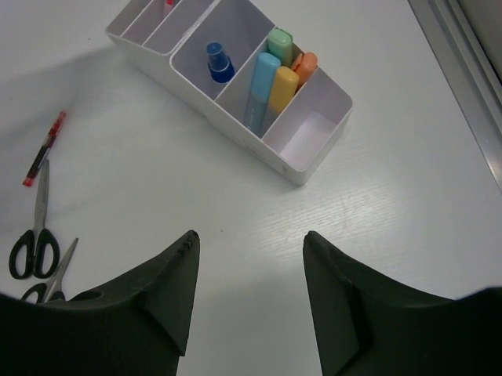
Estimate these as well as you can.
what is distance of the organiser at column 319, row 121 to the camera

36.9 cm

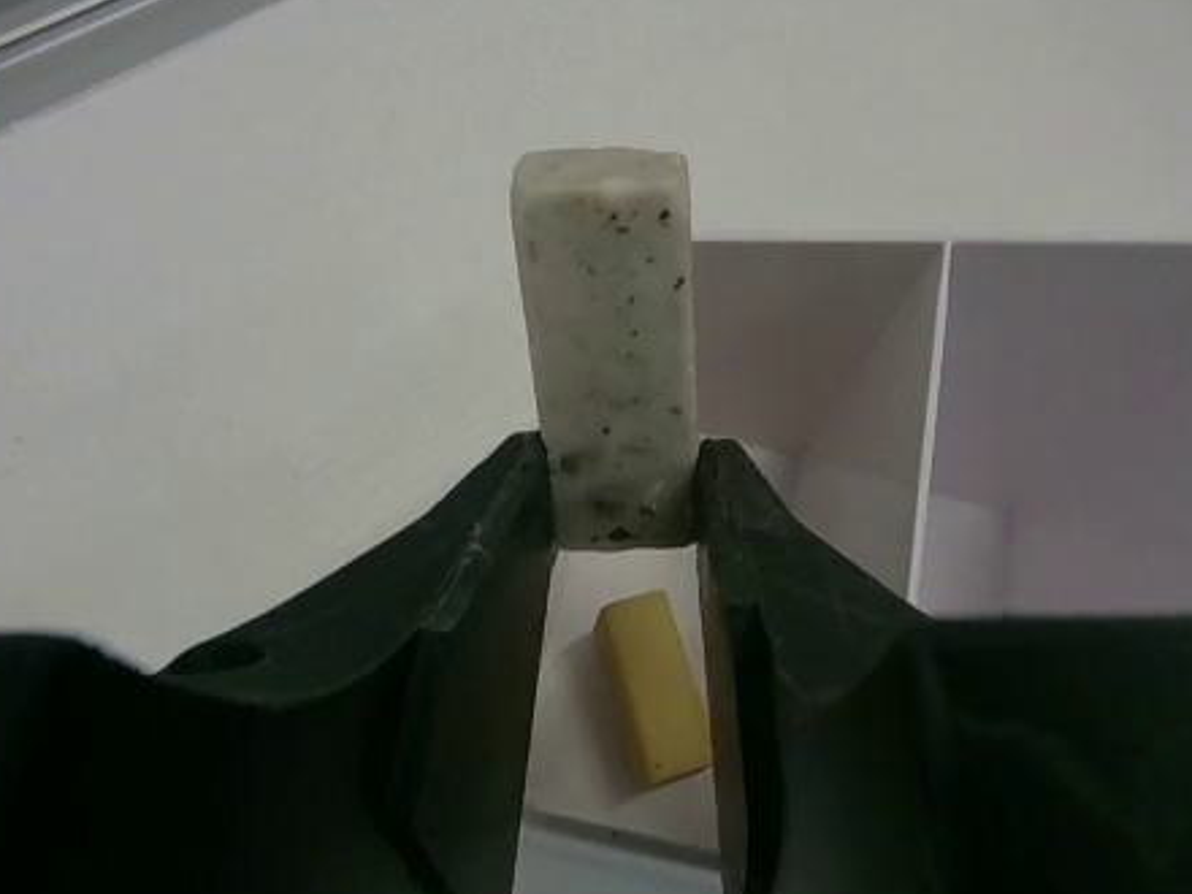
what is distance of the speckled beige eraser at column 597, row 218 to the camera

11.6 cm

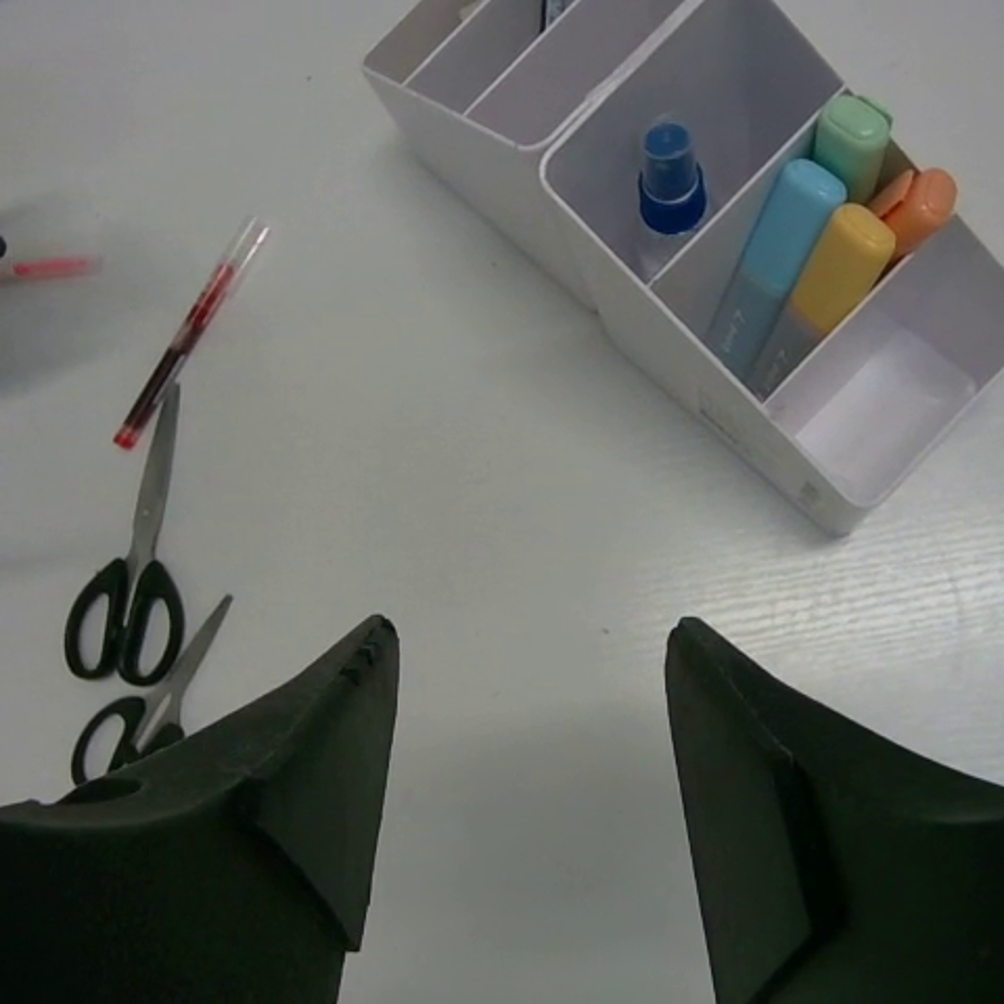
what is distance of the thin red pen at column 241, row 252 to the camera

44.1 cm

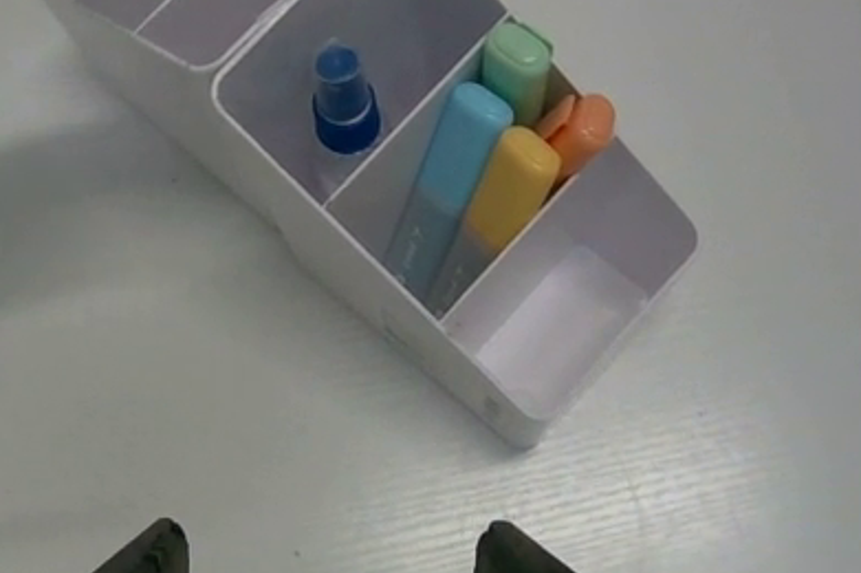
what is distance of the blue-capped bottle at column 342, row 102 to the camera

27.9 cm

